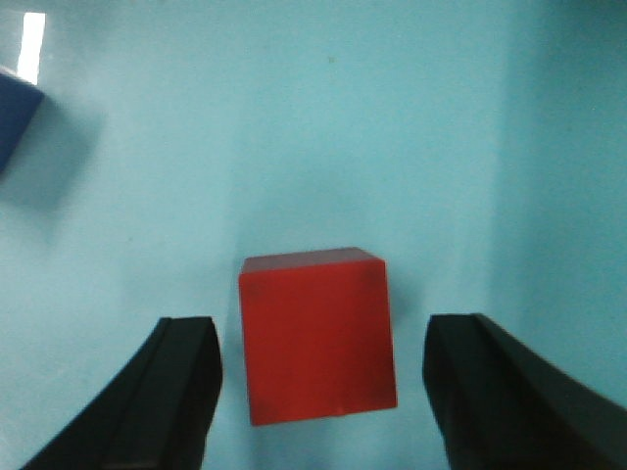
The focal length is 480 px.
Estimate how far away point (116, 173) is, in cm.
14.6
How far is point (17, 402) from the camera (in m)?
0.15
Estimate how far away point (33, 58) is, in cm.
14.3
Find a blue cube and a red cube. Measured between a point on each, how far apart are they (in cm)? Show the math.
Blue cube: pixel (21, 98), depth: about 13.4 cm
Red cube: pixel (314, 305), depth: about 11.7 cm
Difference in the image plane: about 9.7 cm
Depth difference = 13.4 - 11.7 = 1.7 cm
Distance = sqrt(difference in the image plane^2 + depth difference^2) = sqrt(9.7^2 + 1.7^2) = 9.8 cm
